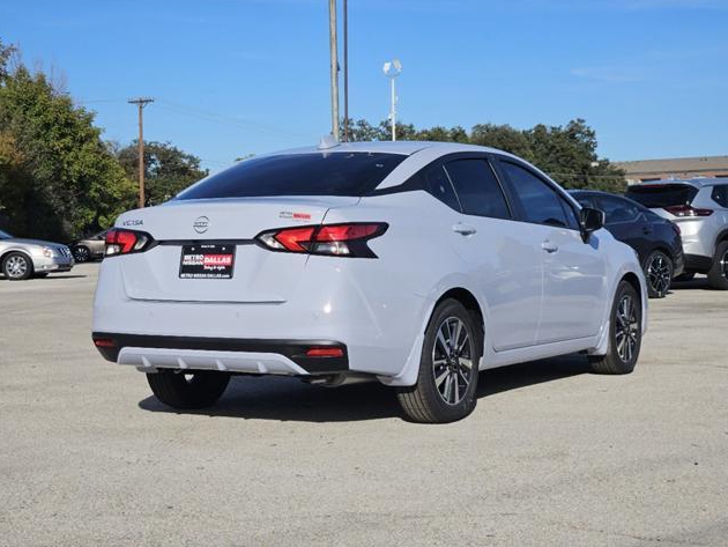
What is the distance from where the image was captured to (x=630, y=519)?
466 cm

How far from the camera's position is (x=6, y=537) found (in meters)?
4.46

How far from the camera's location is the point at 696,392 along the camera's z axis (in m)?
8.02

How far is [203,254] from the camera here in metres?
6.41

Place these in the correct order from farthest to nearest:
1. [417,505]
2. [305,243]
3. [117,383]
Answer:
1. [117,383]
2. [305,243]
3. [417,505]

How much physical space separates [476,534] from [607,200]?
13280 millimetres

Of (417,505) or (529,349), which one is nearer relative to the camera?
(417,505)

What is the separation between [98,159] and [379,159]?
5621cm

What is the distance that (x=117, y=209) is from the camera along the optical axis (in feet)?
214

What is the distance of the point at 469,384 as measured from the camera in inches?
277

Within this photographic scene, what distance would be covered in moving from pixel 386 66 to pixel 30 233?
18.6 meters

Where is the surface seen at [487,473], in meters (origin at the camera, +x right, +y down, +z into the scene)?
(0.59, 0.96, 5.49)

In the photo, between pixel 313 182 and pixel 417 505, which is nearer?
pixel 417 505

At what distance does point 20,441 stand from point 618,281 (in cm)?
482

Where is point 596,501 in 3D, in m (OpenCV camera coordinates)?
(1.01, 0.99, 4.95)

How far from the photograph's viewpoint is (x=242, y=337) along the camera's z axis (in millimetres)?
6213

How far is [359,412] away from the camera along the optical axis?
7388mm

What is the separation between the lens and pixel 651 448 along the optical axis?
610 centimetres

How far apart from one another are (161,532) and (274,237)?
6.96 feet

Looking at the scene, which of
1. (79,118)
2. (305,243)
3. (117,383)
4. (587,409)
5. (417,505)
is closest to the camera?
(417,505)

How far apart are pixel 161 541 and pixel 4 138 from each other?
162 feet

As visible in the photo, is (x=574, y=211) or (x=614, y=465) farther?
(x=574, y=211)

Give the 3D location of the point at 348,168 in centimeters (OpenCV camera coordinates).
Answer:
(-10, -65, 705)
